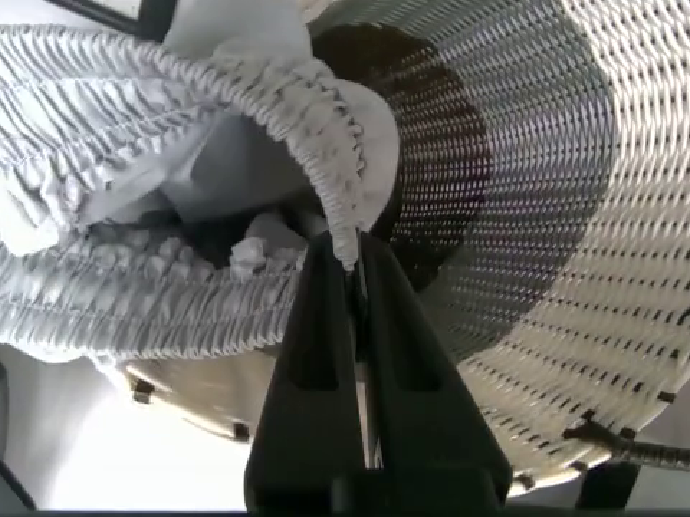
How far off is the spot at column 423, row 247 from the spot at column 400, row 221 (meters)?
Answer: about 0.069 m
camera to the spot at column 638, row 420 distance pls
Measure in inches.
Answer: about 11.9 in
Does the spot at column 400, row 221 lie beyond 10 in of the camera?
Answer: yep
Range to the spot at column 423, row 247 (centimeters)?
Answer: about 65.0 cm
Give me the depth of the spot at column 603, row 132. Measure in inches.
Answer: about 19.8 in
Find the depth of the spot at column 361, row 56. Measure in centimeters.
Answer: about 59.6 cm
